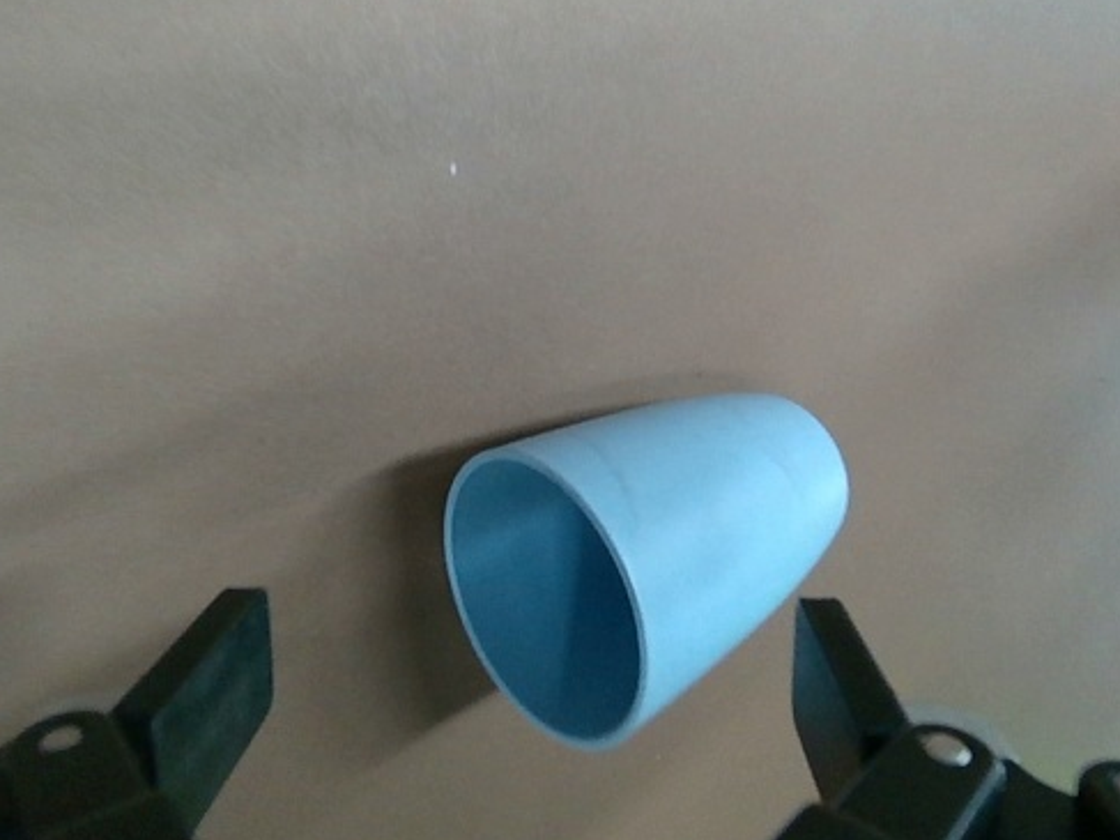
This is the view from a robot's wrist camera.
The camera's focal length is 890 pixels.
The longest measurement of the cup is around 11 cm.
Measured across, the cup comes to 7 cm.
The camera sees the cup at a depth of 20 cm.
